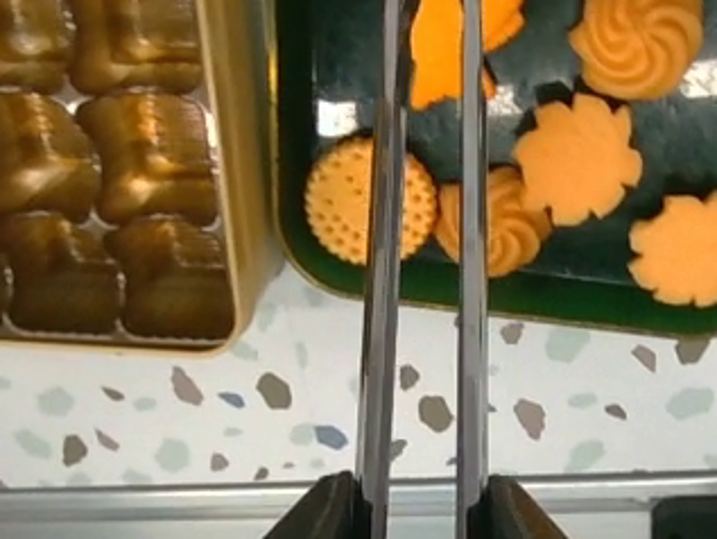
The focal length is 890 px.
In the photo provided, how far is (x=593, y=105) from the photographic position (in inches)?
11.62

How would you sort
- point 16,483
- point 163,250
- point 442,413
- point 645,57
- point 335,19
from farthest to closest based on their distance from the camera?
point 16,483
point 442,413
point 163,250
point 335,19
point 645,57

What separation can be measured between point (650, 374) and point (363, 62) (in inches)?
6.48

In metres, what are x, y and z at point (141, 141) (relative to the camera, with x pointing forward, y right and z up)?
(0.334, -0.077, 0.045)

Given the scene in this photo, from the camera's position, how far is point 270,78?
1.004ft

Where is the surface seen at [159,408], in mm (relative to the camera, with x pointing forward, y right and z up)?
(405, -90, -63)

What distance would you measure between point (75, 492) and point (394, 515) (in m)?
0.159

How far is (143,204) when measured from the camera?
0.320 m

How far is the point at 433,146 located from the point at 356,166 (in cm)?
2.9

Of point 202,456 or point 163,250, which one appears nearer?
point 163,250

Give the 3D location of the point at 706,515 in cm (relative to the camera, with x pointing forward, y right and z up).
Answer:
(36.6, 15.1, -10.6)

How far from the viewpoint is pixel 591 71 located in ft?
0.961

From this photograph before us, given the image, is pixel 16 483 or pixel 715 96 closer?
pixel 715 96

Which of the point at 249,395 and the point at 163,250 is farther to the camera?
the point at 249,395

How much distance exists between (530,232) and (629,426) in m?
0.104

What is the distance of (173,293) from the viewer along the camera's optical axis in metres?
0.347

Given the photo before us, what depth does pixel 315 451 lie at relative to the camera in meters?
0.399

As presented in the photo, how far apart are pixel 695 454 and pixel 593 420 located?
0.152 ft

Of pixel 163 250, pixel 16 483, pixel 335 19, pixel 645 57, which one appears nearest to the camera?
pixel 645 57

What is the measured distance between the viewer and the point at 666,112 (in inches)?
12.05

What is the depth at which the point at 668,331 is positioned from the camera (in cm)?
31.7

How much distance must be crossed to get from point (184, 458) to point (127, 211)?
0.148 m

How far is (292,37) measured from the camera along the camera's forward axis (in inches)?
12.19
